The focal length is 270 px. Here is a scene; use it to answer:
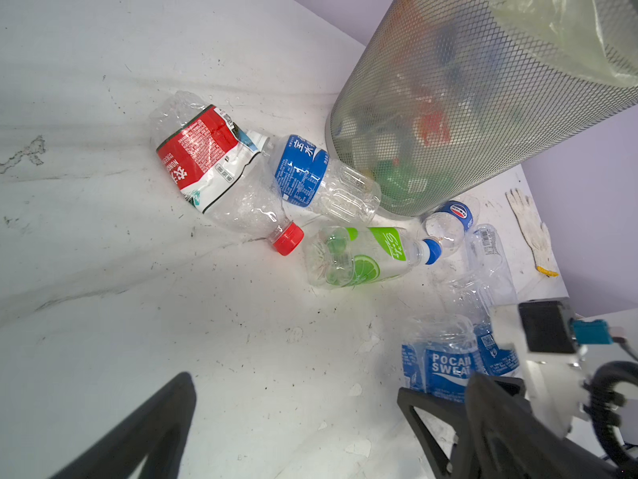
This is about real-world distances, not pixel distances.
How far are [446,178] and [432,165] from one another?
0.028 m

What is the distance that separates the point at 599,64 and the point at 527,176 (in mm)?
774

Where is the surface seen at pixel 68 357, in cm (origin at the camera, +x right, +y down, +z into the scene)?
(-17.1, 7.5, 19.5)

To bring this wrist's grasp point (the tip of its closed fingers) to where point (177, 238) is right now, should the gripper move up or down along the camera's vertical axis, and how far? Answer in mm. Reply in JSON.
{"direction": "up", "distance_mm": 50}

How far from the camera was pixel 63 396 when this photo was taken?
0.188 m

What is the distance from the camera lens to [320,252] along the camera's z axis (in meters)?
0.290

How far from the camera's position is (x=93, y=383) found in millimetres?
196

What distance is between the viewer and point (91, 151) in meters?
0.245

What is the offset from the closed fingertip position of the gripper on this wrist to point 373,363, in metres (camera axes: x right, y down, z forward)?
(0.058, 0.080, 0.207)

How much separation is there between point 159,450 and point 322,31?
0.579 m

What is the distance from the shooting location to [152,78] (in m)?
0.296

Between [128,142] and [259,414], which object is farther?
[128,142]

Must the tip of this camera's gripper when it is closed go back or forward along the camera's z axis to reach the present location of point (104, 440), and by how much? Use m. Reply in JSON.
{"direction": "back", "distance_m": 0.026}

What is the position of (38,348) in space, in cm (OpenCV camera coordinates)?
(-18.6, 6.8, 19.0)

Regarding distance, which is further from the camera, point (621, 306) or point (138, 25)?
point (621, 306)

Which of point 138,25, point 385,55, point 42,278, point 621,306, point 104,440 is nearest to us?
point 104,440

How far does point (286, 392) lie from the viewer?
250 mm

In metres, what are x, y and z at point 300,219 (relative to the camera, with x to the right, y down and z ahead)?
(-0.022, -0.023, 0.324)

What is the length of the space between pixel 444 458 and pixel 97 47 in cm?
47.7

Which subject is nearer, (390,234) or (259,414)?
(259,414)

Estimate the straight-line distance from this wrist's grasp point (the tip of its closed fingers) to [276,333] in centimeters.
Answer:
17.9

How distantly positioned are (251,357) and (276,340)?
27 mm

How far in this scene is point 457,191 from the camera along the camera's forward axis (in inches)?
13.28

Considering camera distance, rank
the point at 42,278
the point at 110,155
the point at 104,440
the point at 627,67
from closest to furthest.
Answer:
the point at 104,440, the point at 627,67, the point at 42,278, the point at 110,155

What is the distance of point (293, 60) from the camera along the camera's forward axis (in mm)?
418

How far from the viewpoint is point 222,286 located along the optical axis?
257 mm

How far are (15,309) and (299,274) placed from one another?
0.211 metres
